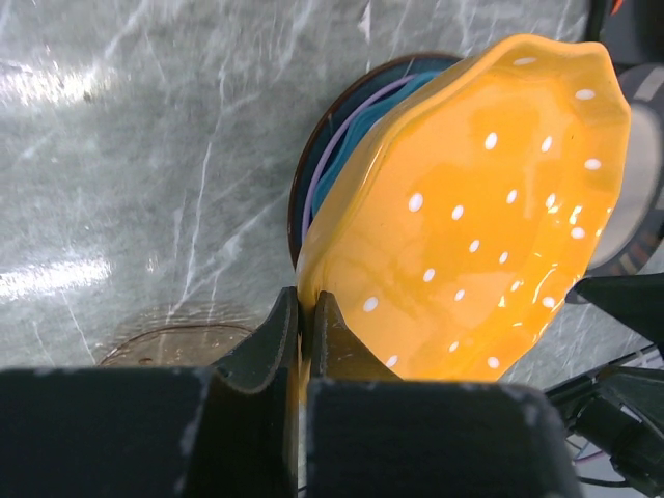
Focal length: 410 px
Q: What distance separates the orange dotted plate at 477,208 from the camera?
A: 0.183 m
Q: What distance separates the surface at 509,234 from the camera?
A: 0.207 m
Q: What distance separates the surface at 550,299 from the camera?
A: 0.239 m
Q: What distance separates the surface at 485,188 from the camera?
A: 0.180 m
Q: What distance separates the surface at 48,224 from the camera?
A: 0.246 m
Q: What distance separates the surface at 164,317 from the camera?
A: 0.294 m
